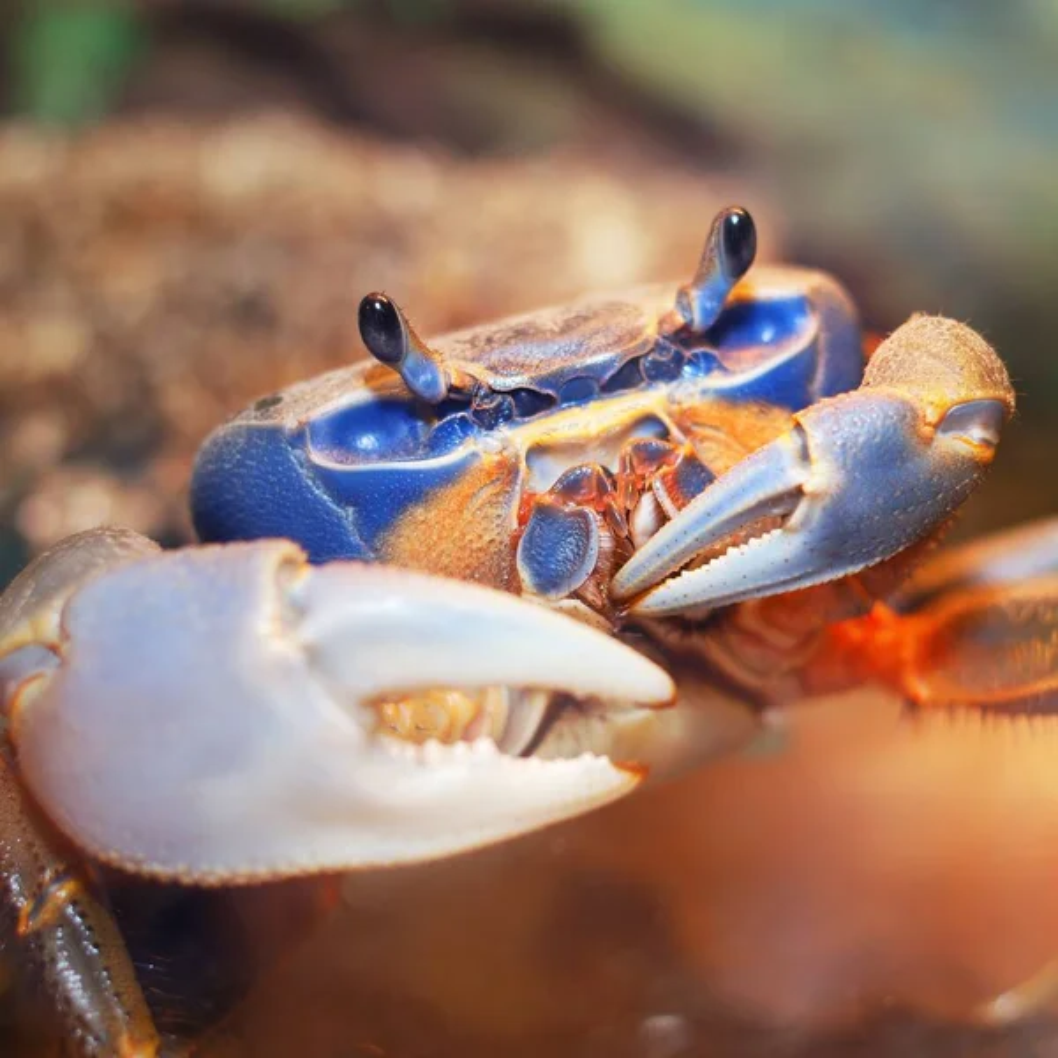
**Tell me how wide the white claw seen at (288, 716) is. Measure in inches.**
0.9

**Tell me how wide the crab claw seen at (838, 478) is. Measure in inches.**
0.5

**Depth of the crab claw seen at (838, 478) from the viewer? Measure in inches.**
5.6

**Give me the depth of the black eye seen at (383, 328). Measure in inches.**
6.3

**depth check: the crab eye seen at (718, 268) vs the white claw seen at (288, 716), which is farther**
crab eye

